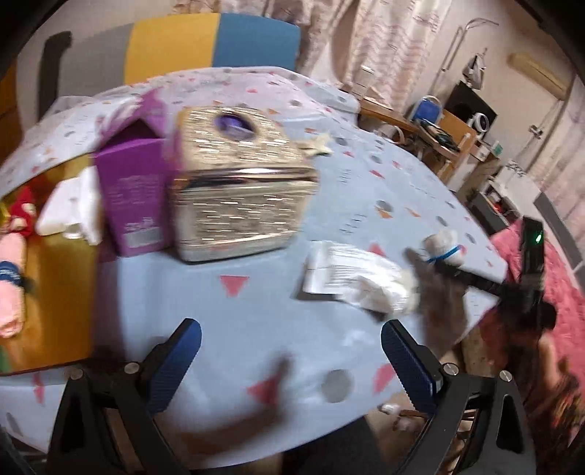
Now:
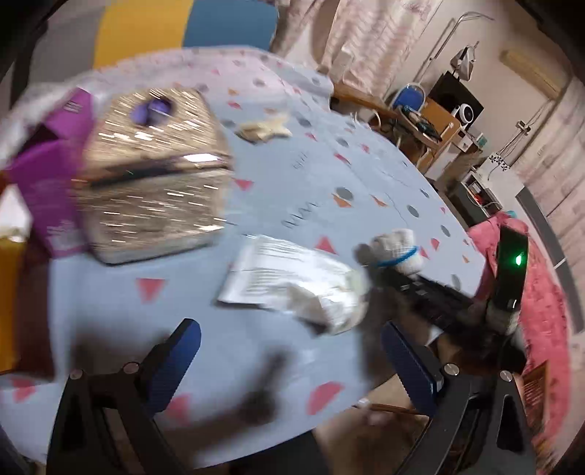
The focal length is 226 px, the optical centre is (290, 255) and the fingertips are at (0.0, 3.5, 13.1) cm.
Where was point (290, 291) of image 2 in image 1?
[361, 283]
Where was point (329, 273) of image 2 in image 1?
[387, 270]
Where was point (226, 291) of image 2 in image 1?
[309, 284]
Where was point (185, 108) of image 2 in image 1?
[261, 125]
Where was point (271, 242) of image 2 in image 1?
[337, 246]
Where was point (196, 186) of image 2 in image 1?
[290, 193]
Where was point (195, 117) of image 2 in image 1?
[276, 134]
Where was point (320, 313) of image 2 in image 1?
[382, 302]
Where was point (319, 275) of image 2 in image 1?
[381, 270]
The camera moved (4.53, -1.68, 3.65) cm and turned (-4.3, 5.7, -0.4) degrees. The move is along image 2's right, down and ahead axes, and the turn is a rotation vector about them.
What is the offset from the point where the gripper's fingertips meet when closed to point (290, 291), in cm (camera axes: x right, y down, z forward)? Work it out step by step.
Same point in image 1: (361, 283)
Lens distortion: small
With the camera's turn undone = (361, 283) rotated by (4.3, -5.7, 0.4) degrees = (336, 266)
Shift in x = 336 - 290 = 46 px
Pixels from centre = 336 - 290 = 46 px
Depth = (focal length * move right - pixels from centre * move ahead) / shift = (226 * 4.53 - 46 * 3.65) / 46 = (1023.78 - 167.9) / 46 = 855.88 / 46 = 18.6 cm
Right of the camera = (x - centre x) * depth / focal length = (290 - 290) * 18.6 / 226 = 0.0 cm
Down from the camera = (y - centre y) * depth / focal length = (291 - 255) * 18.6 / 226 = 3.0 cm
From the fingertips = (right, down, depth) - fingertips = (0.0, 3.0, 18.6) - (0.0, 3.5, 13.1) = (0.0, -0.5, 5.5) cm
Between the fingers? no
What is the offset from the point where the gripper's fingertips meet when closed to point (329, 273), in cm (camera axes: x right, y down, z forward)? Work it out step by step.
Same point in image 1: (387, 270)
Lens distortion: too large to triangulate
Depth: about 20.1 cm
Right of the camera = (x - centre x) * depth / focal length = (329 - 290) * 20.1 / 226 = 3.5 cm
Down from the camera = (y - centre y) * depth / focal length = (273 - 255) * 20.1 / 226 = 1.6 cm
From the fingertips = (right, down, depth) - fingertips = (3.5, 1.6, 20.1) - (0.0, 3.5, 13.1) = (3.5, -1.9, 7.0) cm
Between the fingers? no
